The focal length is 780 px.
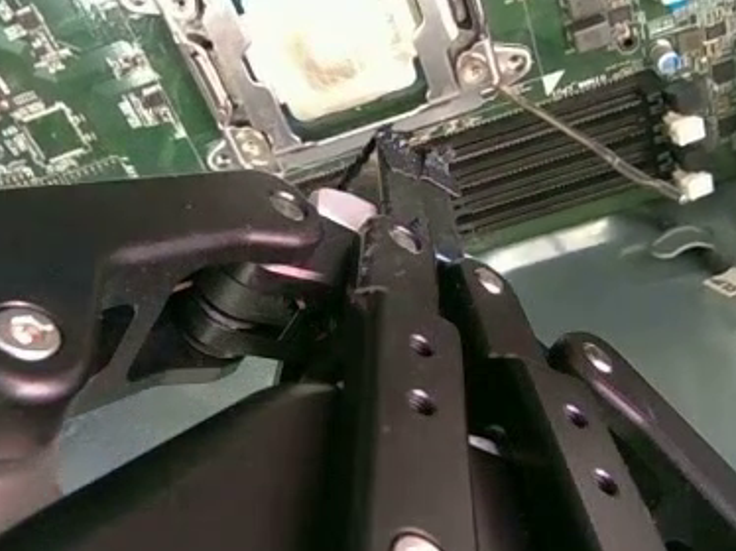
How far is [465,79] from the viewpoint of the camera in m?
0.221

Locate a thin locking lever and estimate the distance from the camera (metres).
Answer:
(593, 140), 0.238 metres

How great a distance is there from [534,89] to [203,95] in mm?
98

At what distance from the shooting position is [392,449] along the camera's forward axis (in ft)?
0.245

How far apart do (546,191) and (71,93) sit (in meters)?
0.150

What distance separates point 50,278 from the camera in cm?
7.6

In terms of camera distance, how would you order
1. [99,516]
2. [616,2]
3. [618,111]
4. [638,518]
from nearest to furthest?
[99,516], [638,518], [616,2], [618,111]

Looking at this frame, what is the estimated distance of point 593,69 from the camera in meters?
0.227

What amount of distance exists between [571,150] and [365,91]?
0.068 metres

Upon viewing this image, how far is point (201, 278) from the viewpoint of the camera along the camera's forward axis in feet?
0.346

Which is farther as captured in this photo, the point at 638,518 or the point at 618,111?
the point at 618,111

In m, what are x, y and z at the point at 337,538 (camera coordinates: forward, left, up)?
(0.066, 0.003, -0.022)

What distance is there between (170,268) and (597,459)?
53 millimetres

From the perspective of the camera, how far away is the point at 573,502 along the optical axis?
0.080 m

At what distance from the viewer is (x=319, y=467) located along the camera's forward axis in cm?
7.8

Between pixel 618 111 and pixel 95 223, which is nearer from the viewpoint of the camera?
pixel 95 223

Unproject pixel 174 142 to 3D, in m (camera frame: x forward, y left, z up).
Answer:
(0.238, 0.060, 0.041)

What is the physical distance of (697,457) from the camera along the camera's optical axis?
107 mm
